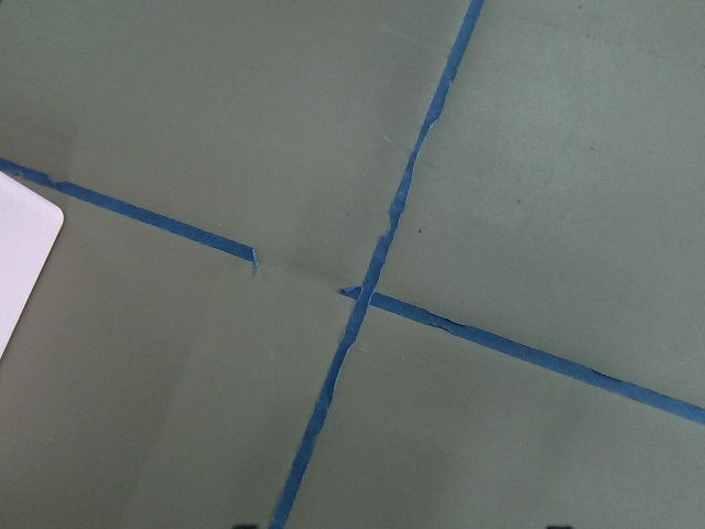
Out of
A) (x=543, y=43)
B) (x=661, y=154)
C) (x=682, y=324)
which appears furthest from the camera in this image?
(x=543, y=43)

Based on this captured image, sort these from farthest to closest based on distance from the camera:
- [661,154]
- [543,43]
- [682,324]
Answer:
[543,43], [661,154], [682,324]

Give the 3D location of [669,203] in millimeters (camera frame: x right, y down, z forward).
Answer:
(221, -42, 356)

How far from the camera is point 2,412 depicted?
37.7cm

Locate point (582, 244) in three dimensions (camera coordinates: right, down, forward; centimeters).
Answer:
(16.0, -1.3, 35.7)

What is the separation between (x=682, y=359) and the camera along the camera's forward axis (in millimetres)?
336

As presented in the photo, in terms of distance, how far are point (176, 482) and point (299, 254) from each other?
181 mm

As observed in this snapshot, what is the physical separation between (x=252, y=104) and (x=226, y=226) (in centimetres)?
10.1

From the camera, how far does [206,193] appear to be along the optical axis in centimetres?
39.3

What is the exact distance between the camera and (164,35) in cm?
42.3

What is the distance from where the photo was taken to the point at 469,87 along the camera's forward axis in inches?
15.27

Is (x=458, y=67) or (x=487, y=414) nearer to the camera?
(x=487, y=414)

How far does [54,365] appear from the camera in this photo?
380 millimetres

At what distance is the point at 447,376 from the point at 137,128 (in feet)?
1.013

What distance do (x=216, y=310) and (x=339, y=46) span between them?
0.227 metres

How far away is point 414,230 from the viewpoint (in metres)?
0.371

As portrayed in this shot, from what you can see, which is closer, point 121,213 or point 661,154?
point 661,154

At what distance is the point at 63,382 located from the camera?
1.235ft

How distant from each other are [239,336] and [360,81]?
216 mm

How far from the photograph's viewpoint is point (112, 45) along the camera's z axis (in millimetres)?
427

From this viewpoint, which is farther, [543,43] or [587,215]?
[543,43]

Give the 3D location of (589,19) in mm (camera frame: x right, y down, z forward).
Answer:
(181, -187, 389)

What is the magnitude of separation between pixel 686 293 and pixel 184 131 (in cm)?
38.6
